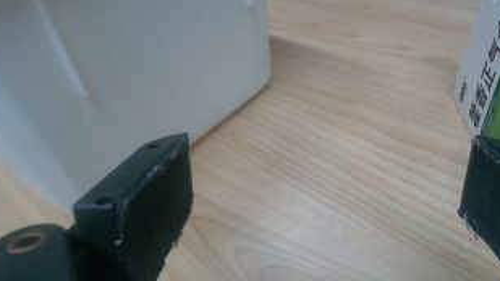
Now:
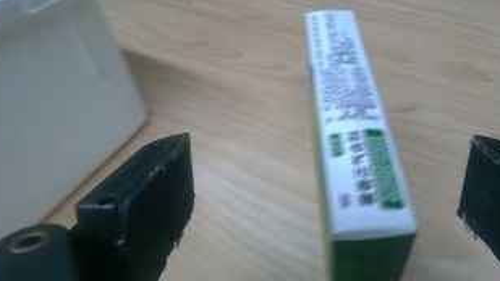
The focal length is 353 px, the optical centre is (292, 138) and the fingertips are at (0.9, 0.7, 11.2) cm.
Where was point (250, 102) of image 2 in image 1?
[379, 75]
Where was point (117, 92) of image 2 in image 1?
[256, 40]
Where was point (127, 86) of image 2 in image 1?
[264, 36]
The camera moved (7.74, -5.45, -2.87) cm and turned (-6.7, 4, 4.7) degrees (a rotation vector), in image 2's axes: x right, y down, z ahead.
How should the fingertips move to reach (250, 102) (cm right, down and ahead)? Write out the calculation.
Match in image 1: (379, 75)
Lens distortion: small
Without the rotation = (379, 75) rotated by (6.7, -4, -4.7) degrees = (348, 26)
Parallax in x = 348 - 250 = 98 px
Pixels from centre = 348 - 292 = 56 px
Depth = (focal length * move right - pixels from centre * move ahead) / parallax = (353 * 7.74 - 56 * (-2.87)) / 98 = (2732.22 - (-160.72)) / 98 = 2892.94 / 98 = 29.5 cm
Right of the camera = (x - centre x) * depth / focal length = (250 - 292) * 29.5 / 353 = -3.5 cm
Down from the camera = (y - centre y) * depth / focal length = (102 - 138) * 29.5 / 353 = -3.0 cm
From the fingertips = (right, down, depth) - fingertips = (-3.5, -3.0, 29.5) - (0.9, 0.7, 11.2) = (-4.4, -3.7, 18.3) cm
Is that point where the fingertips would close? no
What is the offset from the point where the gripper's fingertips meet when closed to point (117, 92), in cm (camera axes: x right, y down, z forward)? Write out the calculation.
Match in image 1: (256, 40)
Lens distortion: small
Without the rotation = (256, 40) rotated by (6.7, -4, -4.7) degrees = (219, -3)
Parallax in x = 219 - 117 = 102 px
Pixels from centre = 219 - 292 = -73 px
Depth = (focal length * move right - pixels from centre * move ahead) / parallax = (353 * 7.74 - (-73) * (-2.87)) / 102 = (2732.22 - 209.51) / 102 = 2522.71 / 102 = 24.7 cm
Right of the camera = (x - centre x) * depth / focal length = (117 - 292) * 24.7 / 353 = -12.2 cm
Down from the camera = (y - centre y) * depth / focal length = (92 - 138) * 24.7 / 353 = -3.2 cm
From the fingertips = (right, down, depth) - fingertips = (-12.2, -3.2, 24.7) - (0.9, 0.7, 11.2) = (-13.1, -3.9, 13.5) cm
Is that point where the fingertips would close? no
